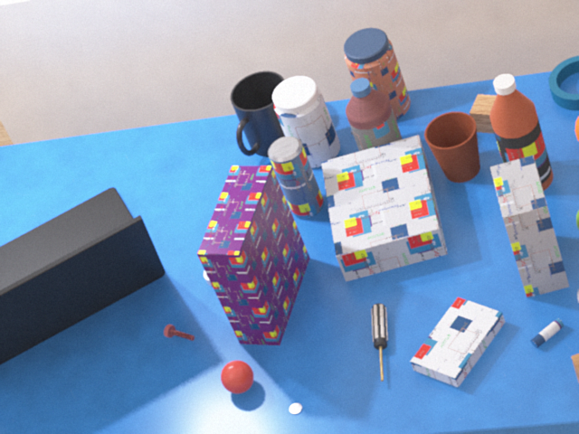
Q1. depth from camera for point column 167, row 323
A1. About 2.83 meters

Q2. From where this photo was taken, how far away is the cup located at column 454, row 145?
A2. About 2.87 meters

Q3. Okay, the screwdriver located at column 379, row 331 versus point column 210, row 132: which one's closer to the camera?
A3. The screwdriver located at column 379, row 331

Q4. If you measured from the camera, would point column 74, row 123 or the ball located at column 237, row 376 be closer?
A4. The ball located at column 237, row 376

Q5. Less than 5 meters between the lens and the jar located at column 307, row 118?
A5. Yes

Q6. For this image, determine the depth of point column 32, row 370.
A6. About 2.84 meters

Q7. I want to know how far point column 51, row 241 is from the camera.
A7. About 3.01 meters

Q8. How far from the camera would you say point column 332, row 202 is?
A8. About 2.82 meters

